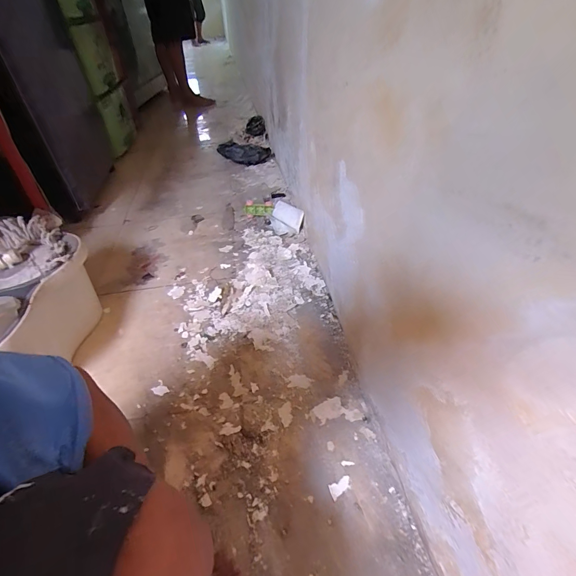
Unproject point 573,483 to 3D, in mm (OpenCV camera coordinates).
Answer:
(199, 137, 241)

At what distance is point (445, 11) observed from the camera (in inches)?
11.95

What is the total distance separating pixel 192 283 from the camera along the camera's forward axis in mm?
957

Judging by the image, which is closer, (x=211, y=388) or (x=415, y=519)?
(x=415, y=519)

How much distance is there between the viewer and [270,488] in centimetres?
55.1

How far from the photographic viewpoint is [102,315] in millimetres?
894

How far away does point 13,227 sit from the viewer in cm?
78.2

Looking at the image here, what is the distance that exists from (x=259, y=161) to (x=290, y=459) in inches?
54.04

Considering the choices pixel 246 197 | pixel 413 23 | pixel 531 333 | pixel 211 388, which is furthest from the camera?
pixel 246 197

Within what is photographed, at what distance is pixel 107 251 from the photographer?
3.684ft

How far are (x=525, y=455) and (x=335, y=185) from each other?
56.0 cm

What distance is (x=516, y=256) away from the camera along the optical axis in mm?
260

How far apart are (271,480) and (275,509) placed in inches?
1.63

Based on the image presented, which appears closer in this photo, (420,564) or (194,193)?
(420,564)

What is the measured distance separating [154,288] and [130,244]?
315mm

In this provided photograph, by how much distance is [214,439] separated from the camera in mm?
616

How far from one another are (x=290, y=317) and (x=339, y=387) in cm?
21.5

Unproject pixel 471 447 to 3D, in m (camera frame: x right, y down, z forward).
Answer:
(0.191, 0.167, 0.358)

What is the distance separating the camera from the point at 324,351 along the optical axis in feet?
2.461

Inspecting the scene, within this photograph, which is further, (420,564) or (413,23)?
(420,564)

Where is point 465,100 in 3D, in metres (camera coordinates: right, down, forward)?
(0.153, -0.162, 0.293)

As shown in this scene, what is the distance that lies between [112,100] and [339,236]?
157.9 centimetres

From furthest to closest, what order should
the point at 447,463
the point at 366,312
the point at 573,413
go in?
1. the point at 366,312
2. the point at 447,463
3. the point at 573,413
